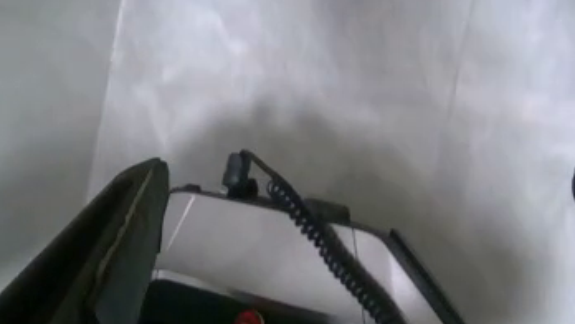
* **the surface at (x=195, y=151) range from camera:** 0.889 metres.
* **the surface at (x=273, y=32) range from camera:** 0.827 metres.
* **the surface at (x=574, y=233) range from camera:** 0.652 metres.
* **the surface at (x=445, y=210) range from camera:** 0.714 metres.
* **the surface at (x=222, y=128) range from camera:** 0.868 metres.
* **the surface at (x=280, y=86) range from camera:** 0.824 metres.
